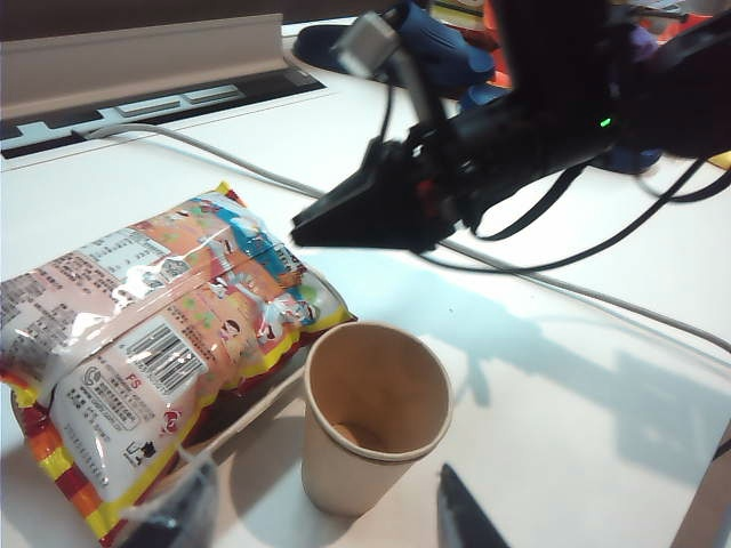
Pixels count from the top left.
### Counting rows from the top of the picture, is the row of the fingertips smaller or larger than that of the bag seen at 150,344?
larger

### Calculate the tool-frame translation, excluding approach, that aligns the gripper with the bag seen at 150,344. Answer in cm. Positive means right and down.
-9.8, 6.8

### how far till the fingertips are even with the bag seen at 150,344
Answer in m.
0.133

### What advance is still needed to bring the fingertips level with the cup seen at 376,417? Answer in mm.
172

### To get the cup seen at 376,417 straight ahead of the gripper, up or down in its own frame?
down

